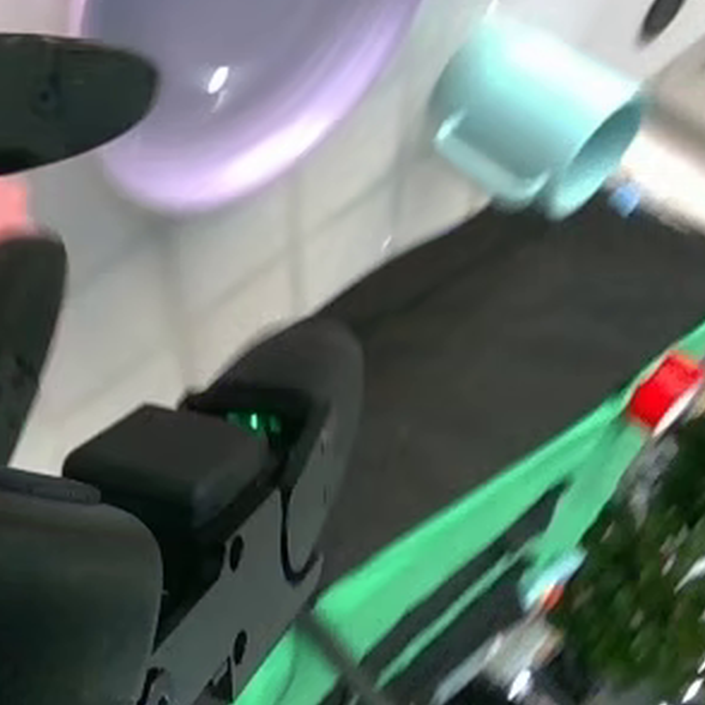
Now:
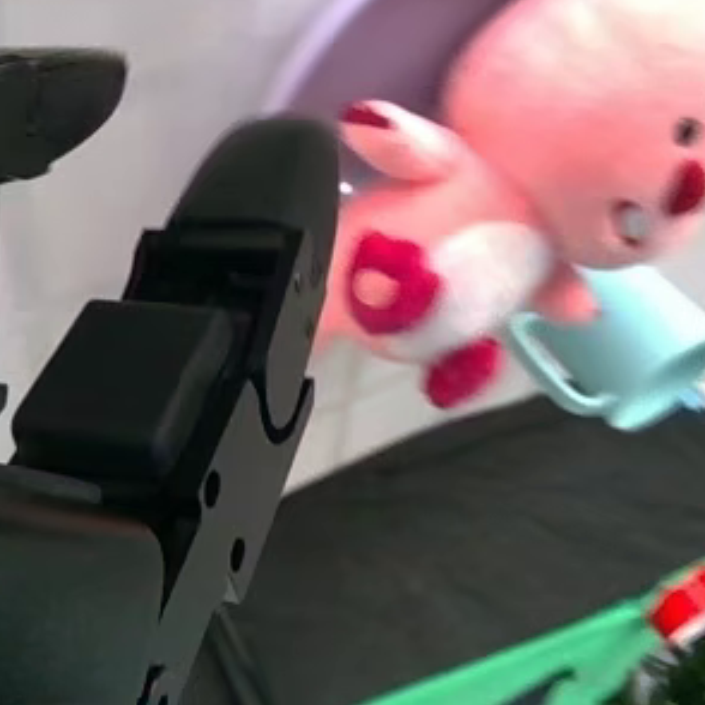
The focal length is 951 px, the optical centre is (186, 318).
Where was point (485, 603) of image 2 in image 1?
[473, 432]
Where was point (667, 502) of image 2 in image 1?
[625, 300]
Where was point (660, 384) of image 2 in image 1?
[589, 160]
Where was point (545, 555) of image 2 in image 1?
[521, 375]
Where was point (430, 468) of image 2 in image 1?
[395, 319]
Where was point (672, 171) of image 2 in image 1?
moved
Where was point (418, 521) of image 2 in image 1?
[394, 371]
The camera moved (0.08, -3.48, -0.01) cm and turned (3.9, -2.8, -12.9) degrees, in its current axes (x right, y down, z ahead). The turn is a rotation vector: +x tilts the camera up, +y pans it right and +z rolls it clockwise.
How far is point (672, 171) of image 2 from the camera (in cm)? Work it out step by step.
In image 1: it moved, so can't triangulate
Estimated depth ≈ 32.0 cm
